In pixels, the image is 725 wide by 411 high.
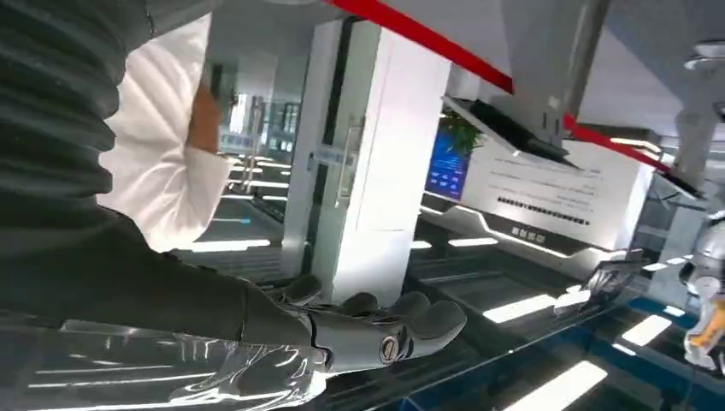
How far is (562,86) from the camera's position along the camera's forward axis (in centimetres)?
114.2

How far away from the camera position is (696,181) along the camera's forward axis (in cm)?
246.1

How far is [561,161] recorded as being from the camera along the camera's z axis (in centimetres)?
114.9

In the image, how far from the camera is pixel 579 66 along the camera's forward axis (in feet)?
4.930
